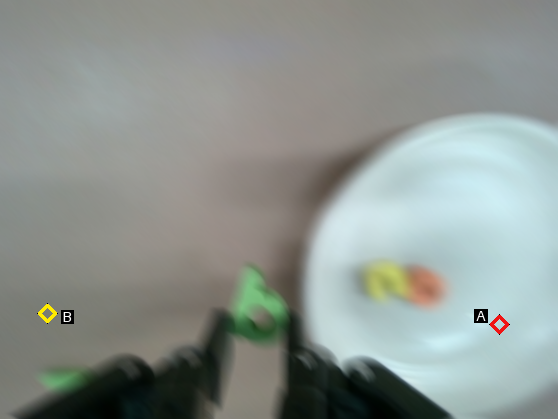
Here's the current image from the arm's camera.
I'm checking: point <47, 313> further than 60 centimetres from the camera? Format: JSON {"value": false}
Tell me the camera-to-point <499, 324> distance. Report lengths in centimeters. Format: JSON {"value_cm": 23.6}
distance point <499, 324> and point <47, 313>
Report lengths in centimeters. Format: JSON {"value_cm": 31.2}
